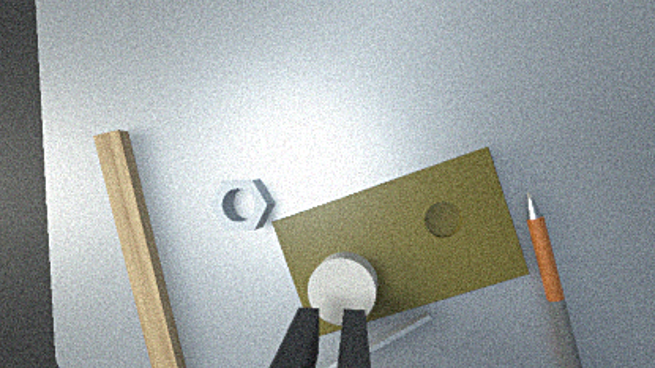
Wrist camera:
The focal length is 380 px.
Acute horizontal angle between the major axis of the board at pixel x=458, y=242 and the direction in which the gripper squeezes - 22°
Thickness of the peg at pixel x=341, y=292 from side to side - 0.032 metres
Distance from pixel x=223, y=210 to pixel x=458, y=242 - 0.117 metres
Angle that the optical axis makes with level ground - 79°
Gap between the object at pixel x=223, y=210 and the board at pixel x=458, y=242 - 0.005 metres
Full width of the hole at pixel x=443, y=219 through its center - 0.018 metres
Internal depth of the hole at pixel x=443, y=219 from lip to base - 0.006 metres
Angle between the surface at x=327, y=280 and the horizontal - 0°
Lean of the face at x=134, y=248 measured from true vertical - 90°
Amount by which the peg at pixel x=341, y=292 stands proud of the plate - 0.015 metres
